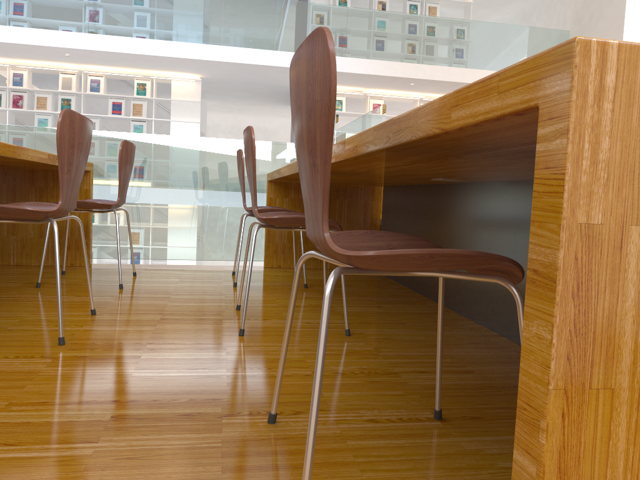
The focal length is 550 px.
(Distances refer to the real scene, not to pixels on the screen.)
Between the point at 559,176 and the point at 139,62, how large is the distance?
8618 millimetres

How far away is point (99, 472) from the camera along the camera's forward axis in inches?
35.7

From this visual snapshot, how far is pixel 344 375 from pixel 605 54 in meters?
1.15

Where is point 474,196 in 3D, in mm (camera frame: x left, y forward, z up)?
(-626, 2244, 176)

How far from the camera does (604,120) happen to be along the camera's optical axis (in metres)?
0.46

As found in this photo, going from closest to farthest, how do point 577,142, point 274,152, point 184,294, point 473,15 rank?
point 577,142 → point 184,294 → point 274,152 → point 473,15

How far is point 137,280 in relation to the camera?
283cm

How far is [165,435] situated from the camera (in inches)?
41.6

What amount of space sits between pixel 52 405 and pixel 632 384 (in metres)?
1.11

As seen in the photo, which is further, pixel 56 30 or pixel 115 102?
pixel 115 102

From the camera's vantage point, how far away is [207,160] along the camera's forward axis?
3484 mm

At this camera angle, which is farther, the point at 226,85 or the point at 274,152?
the point at 226,85

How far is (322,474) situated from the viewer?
94 cm

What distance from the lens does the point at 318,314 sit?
2.22 meters

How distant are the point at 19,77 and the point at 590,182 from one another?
32.0 feet

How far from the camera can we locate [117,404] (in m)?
1.20

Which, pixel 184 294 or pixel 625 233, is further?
pixel 184 294

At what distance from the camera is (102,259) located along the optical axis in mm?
9334

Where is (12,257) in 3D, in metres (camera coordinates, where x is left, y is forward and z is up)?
(1.76, 3.16, -0.10)

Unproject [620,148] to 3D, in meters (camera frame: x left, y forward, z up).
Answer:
(-0.25, 0.47, 0.08)

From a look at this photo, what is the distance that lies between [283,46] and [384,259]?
7930 millimetres

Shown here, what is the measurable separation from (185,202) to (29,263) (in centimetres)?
95

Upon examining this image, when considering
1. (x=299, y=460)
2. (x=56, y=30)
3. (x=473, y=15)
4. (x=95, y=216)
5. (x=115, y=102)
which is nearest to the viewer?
(x=299, y=460)
